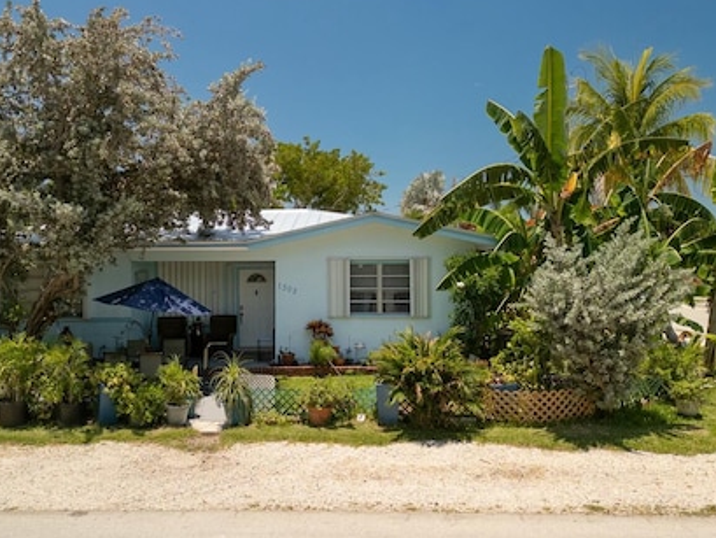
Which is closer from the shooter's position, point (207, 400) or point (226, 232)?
point (207, 400)

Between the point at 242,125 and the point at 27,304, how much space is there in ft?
25.7

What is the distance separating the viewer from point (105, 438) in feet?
29.2

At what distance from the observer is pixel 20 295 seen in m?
14.6

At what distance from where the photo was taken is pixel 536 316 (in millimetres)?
9559

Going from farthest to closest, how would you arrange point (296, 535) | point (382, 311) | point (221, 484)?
point (382, 311) → point (221, 484) → point (296, 535)

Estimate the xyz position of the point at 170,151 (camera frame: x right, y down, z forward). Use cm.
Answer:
(-368, -230, 1130)

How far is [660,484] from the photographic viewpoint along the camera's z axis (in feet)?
24.3

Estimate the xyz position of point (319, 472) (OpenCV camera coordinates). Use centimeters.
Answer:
(-51, 263, 764)

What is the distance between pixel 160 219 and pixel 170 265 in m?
4.32

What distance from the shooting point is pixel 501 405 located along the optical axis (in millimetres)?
9821

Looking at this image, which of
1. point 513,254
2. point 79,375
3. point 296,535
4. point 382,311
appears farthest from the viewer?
point 382,311

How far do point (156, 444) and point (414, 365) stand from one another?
160 inches

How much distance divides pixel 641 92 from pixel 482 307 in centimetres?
875

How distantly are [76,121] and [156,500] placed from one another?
23.6ft

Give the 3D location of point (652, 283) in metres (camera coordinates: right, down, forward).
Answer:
(4.46, 0.21, 9.29)

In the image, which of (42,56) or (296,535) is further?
(42,56)

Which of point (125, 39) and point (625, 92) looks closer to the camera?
point (125, 39)

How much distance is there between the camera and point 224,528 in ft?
19.4

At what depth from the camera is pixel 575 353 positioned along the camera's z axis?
9390mm

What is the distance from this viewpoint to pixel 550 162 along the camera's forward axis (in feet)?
37.3

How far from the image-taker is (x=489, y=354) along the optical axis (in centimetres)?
1395

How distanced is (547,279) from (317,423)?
4292mm
